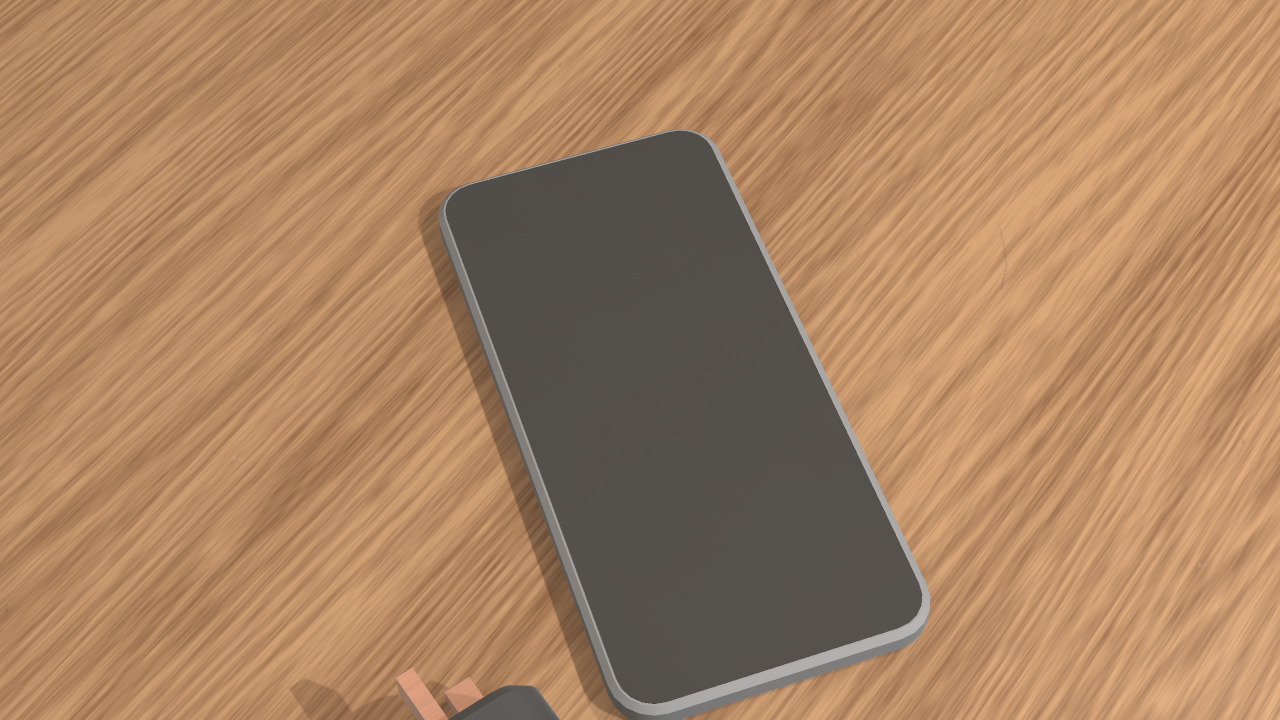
From the phone at (x=678, y=428) to the surface at (x=701, y=407) it is 0.8 cm.
The depth of the phone at (x=678, y=428) is 47.0 cm.
Of the surface at (x=620, y=262) and the surface at (x=478, y=708), the one in front from the camera's view is the surface at (x=478, y=708).
